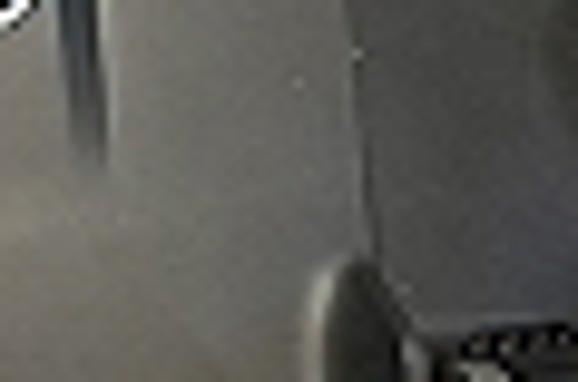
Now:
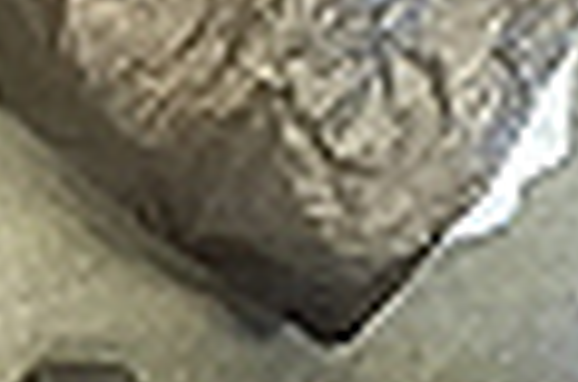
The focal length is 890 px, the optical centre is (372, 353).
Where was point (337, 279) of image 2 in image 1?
out of view
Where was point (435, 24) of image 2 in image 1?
out of view
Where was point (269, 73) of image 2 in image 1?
out of view
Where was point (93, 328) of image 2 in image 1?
out of view
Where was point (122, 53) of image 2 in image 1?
out of view
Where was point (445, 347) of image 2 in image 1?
out of view
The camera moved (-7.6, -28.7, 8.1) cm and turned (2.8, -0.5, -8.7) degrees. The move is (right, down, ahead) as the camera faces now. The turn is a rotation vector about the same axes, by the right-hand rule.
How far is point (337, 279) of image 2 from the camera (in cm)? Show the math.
Same point in image 1: out of view, so can't triangulate
Estimated depth ≈ 46.3 cm
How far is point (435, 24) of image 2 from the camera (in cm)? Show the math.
Same point in image 1: out of view, so can't triangulate
Estimated depth ≈ 42.5 cm
